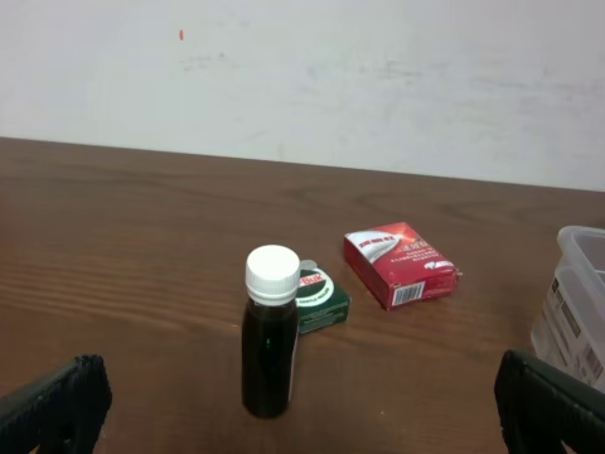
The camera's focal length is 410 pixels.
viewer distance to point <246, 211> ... 49 cm
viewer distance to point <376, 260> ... 37 cm
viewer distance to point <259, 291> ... 21 cm
